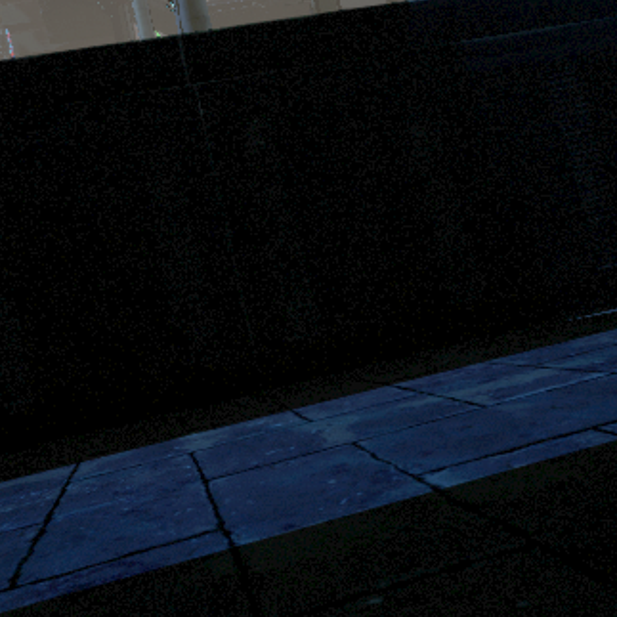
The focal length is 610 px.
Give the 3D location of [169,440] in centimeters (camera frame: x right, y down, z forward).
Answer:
(-55, 50, 235)

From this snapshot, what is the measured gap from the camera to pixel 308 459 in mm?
1661

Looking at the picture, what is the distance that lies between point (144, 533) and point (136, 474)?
60cm

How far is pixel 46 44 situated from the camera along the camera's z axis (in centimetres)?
5278

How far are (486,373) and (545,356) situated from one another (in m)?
0.28

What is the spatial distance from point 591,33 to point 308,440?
315cm

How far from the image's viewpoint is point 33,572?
1.20m

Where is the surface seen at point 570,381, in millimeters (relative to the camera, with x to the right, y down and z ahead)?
(769, 209, 1990)

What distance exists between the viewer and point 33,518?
5.24 ft

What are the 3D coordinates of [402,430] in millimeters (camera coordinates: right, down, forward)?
(243, 331, 1776)

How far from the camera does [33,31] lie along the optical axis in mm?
53756

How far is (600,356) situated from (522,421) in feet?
2.70

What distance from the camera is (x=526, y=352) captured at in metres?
2.72

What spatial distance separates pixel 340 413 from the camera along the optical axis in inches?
86.6

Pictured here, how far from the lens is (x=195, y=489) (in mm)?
1573

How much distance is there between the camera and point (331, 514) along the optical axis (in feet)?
3.99
